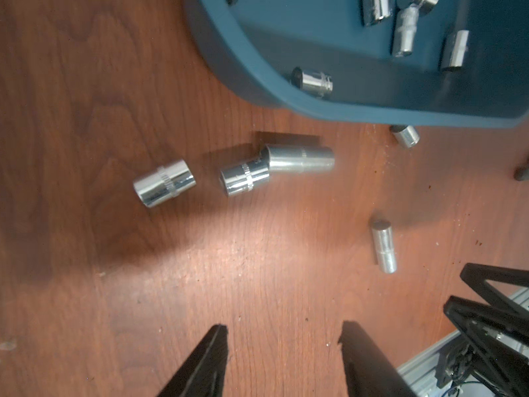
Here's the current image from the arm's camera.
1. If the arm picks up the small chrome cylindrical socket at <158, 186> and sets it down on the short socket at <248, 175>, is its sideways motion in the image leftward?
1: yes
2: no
2: no
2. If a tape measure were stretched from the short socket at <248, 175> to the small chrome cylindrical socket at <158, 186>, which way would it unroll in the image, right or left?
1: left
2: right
1: left
